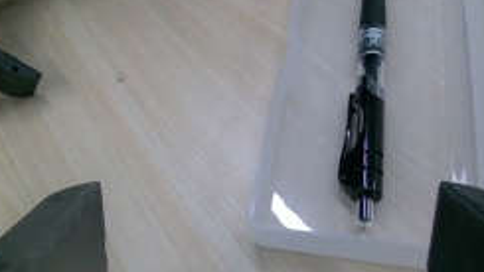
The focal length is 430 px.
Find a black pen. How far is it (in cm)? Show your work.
Position in the image: (360, 162)
Opposite edges: (350, 95), (383, 95)
Size in pixels = 383 − 350 = 33 px
Actual size ≈ 1.3 cm
Distance from the camera = focal length × actual size / size in pixels = 430 × 1.3 / 33 = 16.9 cm
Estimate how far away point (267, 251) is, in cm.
15.7
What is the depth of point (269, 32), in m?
0.217
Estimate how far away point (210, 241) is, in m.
0.163
